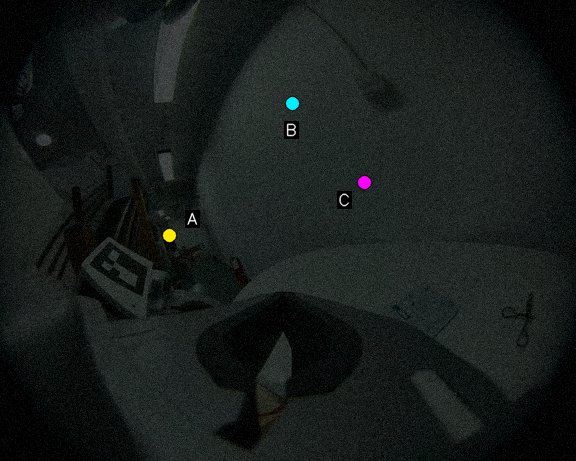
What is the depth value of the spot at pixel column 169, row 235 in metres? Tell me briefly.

About 3.84 m from the camera.

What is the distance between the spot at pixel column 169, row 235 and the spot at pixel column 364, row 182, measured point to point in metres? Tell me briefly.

Around 5.51 m, point to point.

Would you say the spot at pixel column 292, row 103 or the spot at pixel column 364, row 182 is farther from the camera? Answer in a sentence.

The farther one is the spot at pixel column 292, row 103.

